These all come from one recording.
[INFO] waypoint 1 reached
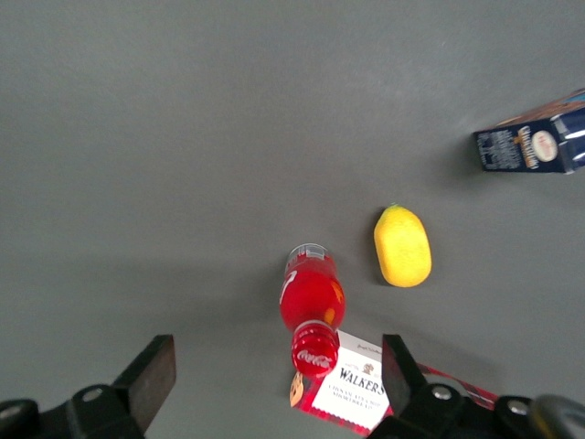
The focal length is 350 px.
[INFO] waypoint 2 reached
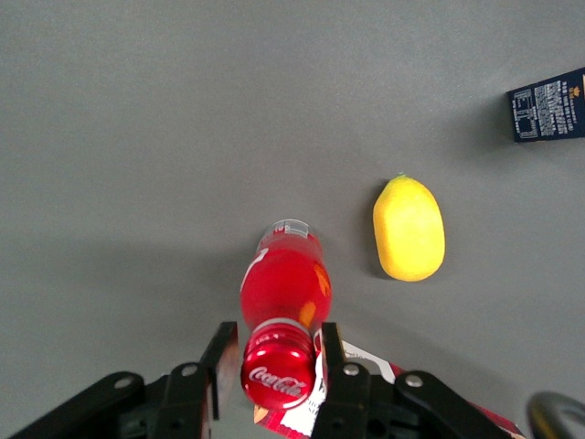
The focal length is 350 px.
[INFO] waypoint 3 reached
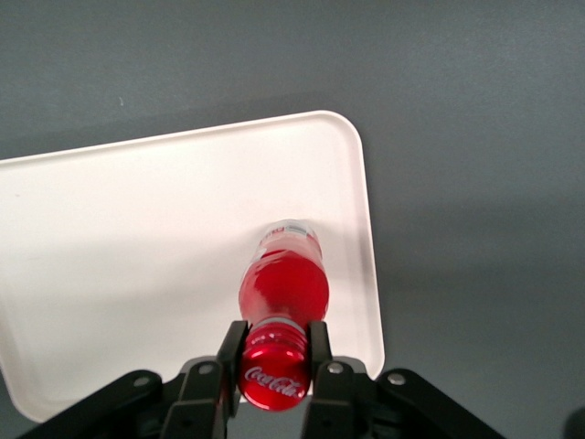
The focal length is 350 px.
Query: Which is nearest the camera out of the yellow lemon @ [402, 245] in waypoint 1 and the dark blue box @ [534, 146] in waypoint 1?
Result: The dark blue box, by the look of it.
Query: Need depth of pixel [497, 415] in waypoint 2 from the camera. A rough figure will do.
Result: It's 33 centimetres away.
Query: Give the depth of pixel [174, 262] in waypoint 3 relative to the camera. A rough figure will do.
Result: Pixel [174, 262] in waypoint 3 sits about 32 centimetres away.
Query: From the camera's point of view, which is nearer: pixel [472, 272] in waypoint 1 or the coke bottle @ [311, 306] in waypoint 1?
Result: Looks like the coke bottle @ [311, 306] in waypoint 1.
